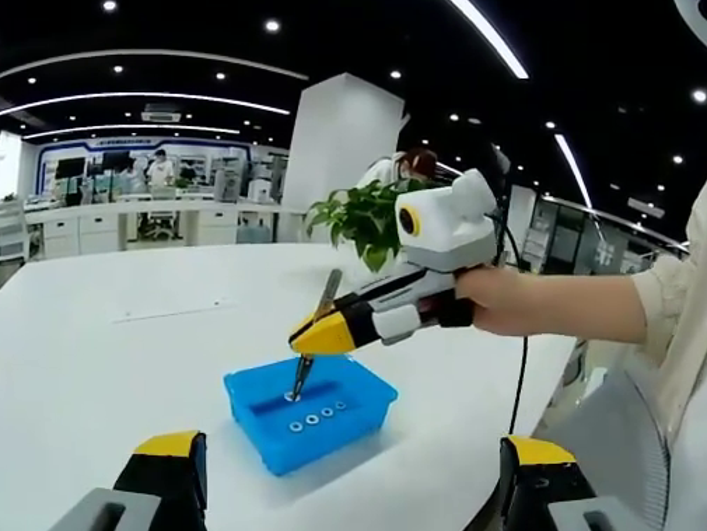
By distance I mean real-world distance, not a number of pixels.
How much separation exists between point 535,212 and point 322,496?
5977 millimetres

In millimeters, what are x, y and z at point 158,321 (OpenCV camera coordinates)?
(-367, 96, 462)

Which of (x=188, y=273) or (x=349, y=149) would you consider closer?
(x=188, y=273)

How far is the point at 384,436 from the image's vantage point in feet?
1.005

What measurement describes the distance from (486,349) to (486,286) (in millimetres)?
437

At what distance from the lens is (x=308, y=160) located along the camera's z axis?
3.213m

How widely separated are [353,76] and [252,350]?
3.249 m

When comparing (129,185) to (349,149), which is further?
(129,185)

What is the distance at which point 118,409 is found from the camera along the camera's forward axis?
24.0cm

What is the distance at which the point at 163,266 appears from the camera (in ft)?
2.460

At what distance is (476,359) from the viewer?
1.735ft

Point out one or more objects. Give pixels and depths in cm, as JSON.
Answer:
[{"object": "container", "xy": [310, 415], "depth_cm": 32.3}, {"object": "green plant", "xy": [361, 219], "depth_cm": 78.3}]

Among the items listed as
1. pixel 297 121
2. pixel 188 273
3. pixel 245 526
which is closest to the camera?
pixel 245 526

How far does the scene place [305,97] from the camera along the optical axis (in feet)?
10.914

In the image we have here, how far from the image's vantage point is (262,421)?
0.968 feet

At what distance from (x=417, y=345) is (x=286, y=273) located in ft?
1.549

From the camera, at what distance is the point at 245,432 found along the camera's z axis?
267mm

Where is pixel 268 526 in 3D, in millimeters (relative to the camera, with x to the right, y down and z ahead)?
(-74, 216, 169)
